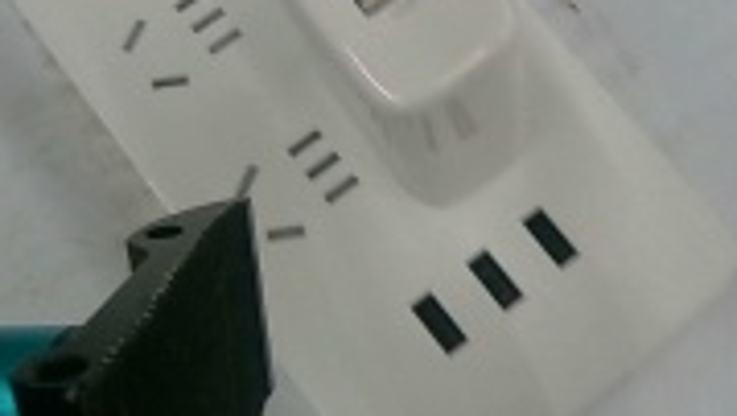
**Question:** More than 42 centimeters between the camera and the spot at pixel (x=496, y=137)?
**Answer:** No.

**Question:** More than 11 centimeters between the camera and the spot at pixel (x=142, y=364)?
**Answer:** No.

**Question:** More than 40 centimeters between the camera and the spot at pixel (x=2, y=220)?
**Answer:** No.

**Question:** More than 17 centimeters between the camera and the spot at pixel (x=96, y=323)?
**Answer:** No.

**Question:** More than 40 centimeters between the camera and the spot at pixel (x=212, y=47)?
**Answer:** No.

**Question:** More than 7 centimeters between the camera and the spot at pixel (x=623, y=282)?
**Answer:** Yes.

